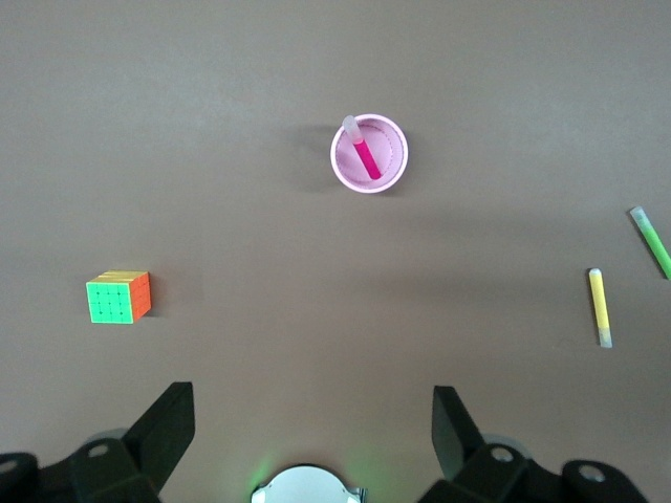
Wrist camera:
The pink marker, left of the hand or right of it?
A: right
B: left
A: right
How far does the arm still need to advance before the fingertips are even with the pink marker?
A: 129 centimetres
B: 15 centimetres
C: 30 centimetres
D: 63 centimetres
C: 30 centimetres
